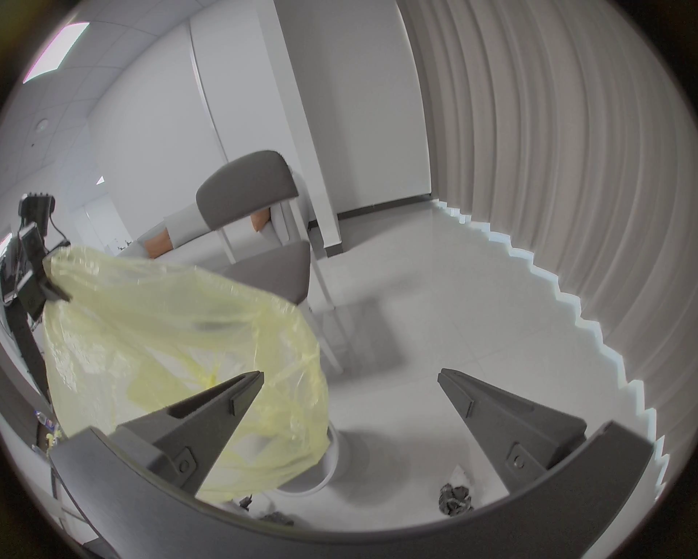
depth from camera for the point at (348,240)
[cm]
approx. 158.6 cm
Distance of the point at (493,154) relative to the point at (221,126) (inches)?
approx. 91.1 in
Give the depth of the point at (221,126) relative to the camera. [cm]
approx. 127.2 cm
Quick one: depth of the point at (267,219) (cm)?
approx. 118.8 cm
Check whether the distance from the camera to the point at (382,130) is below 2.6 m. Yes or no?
yes
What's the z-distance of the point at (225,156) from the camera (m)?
approx. 1.457 m
